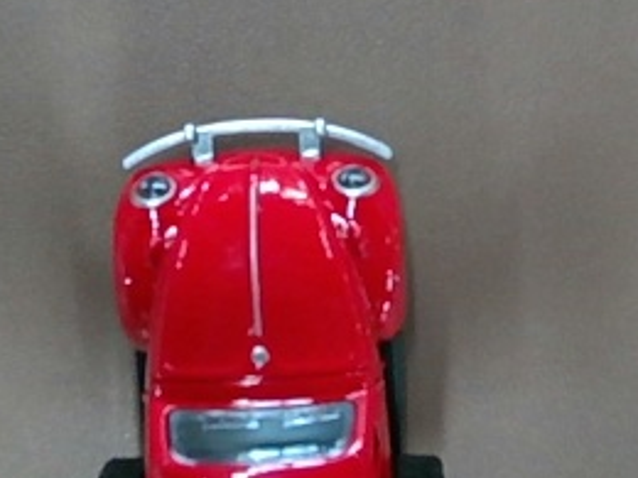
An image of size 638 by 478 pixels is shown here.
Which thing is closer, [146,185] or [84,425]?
[146,185]

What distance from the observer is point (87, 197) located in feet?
0.53

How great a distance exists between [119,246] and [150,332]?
0.02 metres

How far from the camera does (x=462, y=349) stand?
0.551 feet

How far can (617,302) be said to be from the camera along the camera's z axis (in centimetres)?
16.7

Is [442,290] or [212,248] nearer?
[212,248]

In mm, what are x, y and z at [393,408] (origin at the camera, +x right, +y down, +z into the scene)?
(13, 29, 167)

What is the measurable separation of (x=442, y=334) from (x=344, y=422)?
0.04 metres

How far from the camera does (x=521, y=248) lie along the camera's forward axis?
0.539ft

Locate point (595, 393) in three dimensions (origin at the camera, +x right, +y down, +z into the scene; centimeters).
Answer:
(4.9, 2.7, 17.0)

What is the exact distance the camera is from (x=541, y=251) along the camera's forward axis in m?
0.17

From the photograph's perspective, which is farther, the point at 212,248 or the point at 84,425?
the point at 84,425

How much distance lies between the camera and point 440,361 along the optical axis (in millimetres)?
168

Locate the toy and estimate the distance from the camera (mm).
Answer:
[261, 383], 136 mm

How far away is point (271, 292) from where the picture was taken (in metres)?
0.14

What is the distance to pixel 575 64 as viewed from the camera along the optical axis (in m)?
0.16

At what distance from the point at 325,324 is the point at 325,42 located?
49 millimetres
